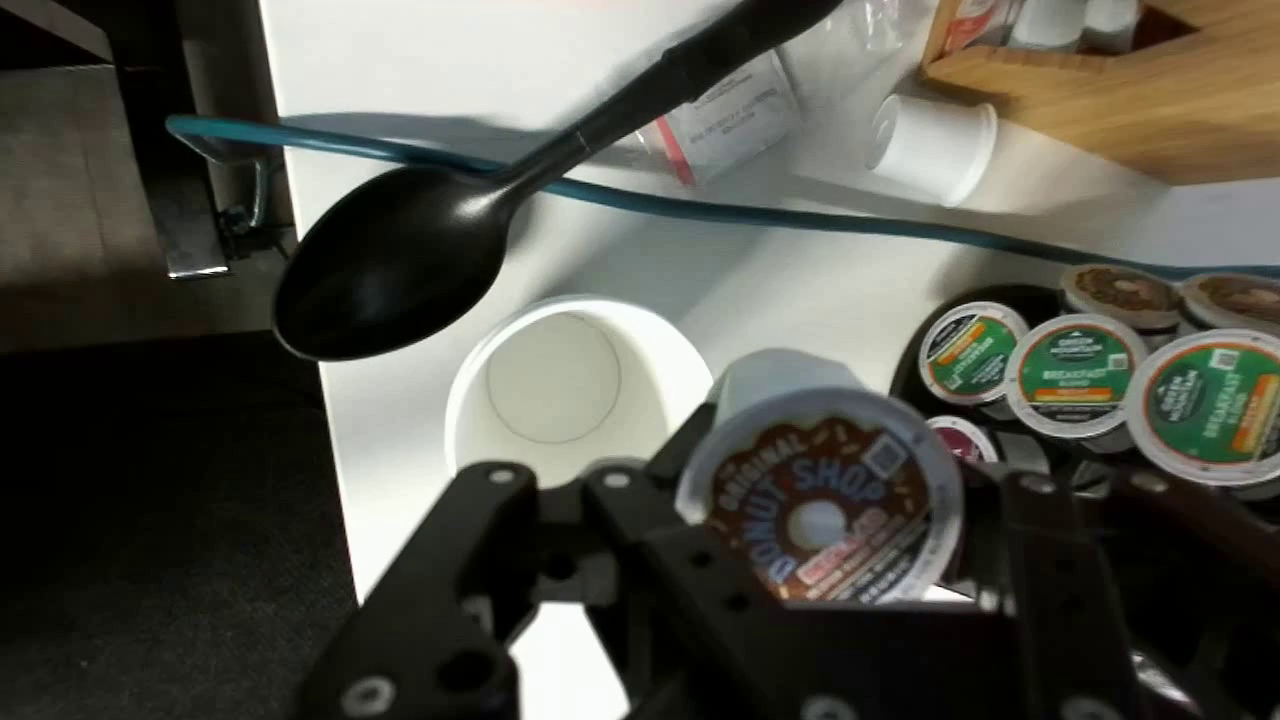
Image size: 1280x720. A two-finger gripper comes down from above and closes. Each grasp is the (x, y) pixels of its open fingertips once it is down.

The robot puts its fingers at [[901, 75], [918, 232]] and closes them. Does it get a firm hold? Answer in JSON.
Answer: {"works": true}

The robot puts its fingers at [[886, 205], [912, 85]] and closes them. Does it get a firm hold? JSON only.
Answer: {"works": true}

